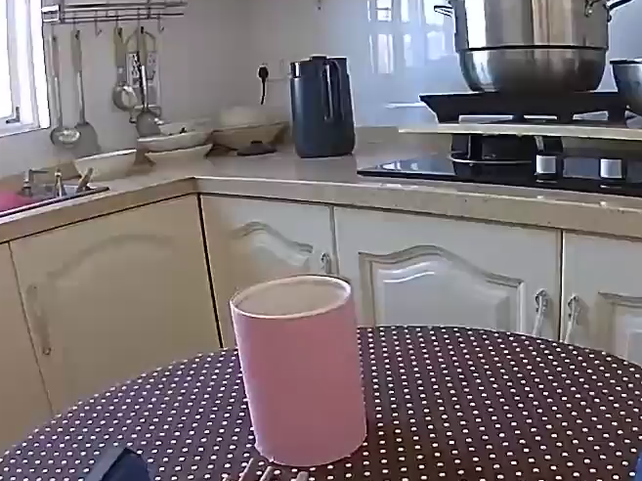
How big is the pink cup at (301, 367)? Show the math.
True span ≈ 13.4 cm
Opposite edges: (287, 279), (317, 465)
Apparent span = √((317 − 287)² + (465 − 279)²) = 188 px
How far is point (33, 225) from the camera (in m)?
0.962
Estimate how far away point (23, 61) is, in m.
1.393
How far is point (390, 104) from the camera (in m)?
1.615
